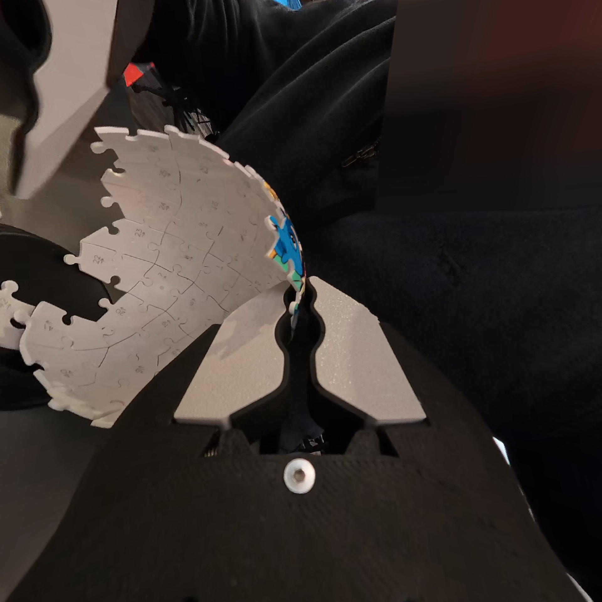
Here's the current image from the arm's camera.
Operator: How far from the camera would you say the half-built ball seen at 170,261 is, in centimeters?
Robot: I'd estimate 16.7 cm.
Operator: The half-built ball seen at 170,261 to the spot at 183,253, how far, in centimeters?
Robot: Around 1.0 cm.
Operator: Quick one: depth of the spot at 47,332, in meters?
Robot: I'd say 0.119 m.
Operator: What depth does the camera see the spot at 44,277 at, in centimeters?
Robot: The camera is 12.8 cm from the spot at 44,277.
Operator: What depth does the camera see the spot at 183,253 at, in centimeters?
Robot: It's about 16.8 cm away.
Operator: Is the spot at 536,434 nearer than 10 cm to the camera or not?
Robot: nope
